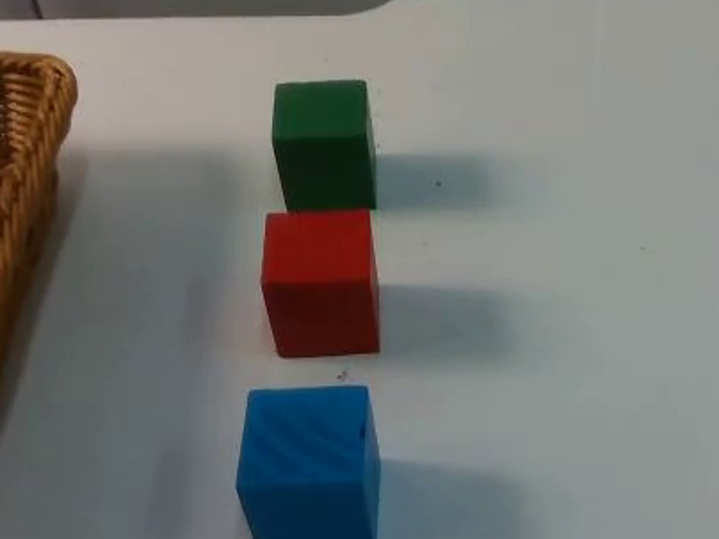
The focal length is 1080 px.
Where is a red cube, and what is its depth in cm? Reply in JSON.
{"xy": [317, 267], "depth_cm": 49.6}
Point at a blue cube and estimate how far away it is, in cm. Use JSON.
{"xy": [310, 450], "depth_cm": 42.3}
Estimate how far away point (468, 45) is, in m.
0.71
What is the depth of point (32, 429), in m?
0.50
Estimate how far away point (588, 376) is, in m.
0.52
